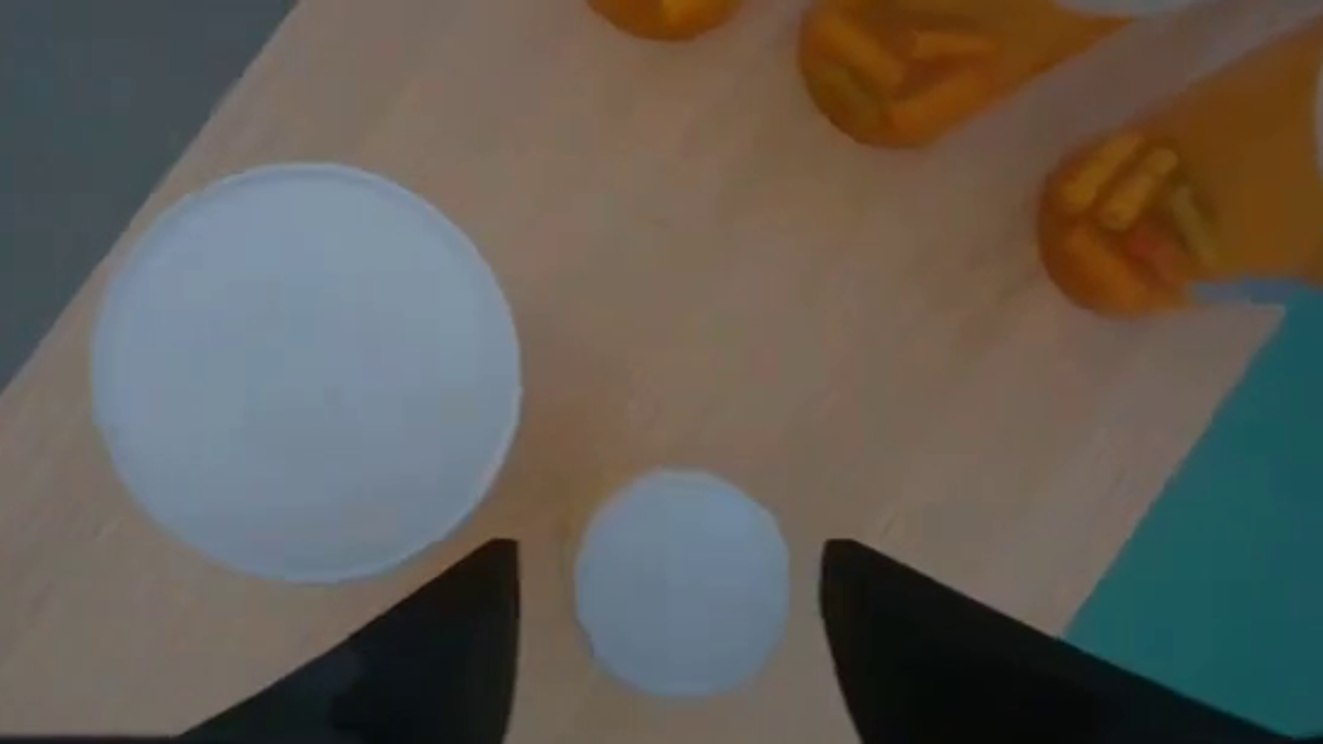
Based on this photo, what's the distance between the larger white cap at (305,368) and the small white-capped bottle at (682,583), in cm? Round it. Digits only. 5
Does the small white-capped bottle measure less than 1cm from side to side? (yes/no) no
